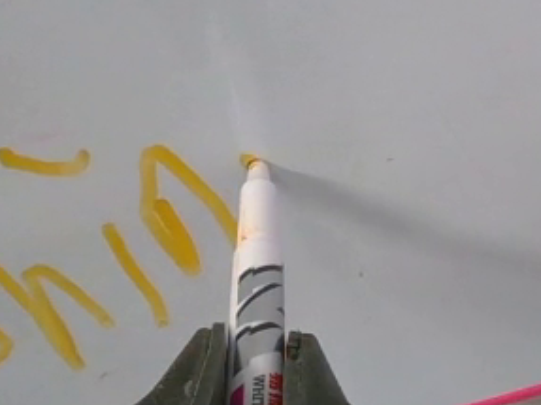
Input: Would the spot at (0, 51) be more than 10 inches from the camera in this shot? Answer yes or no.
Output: No
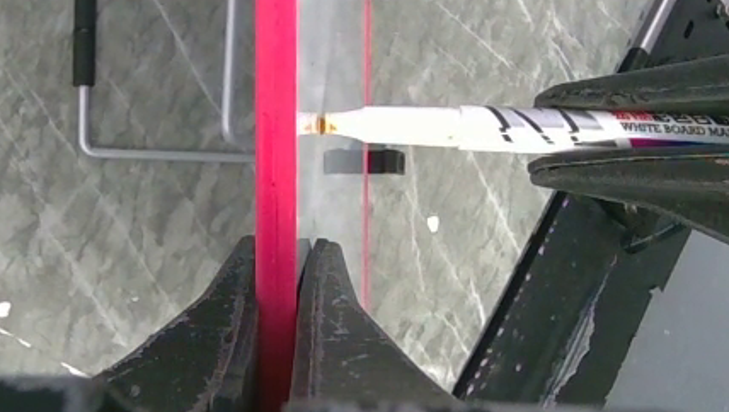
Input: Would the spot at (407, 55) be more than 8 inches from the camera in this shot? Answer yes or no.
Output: Yes
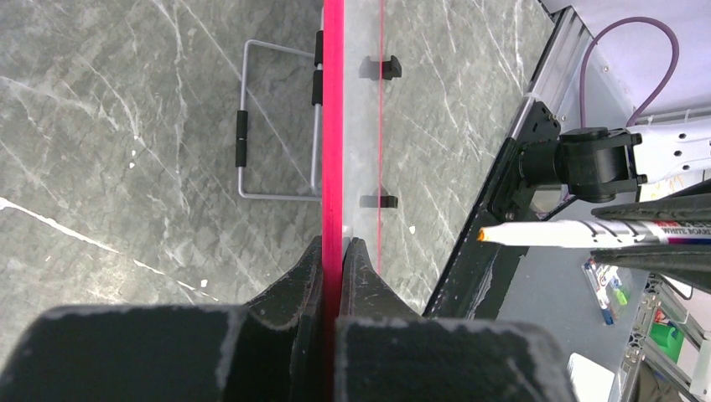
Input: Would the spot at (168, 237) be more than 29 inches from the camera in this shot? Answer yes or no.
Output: No
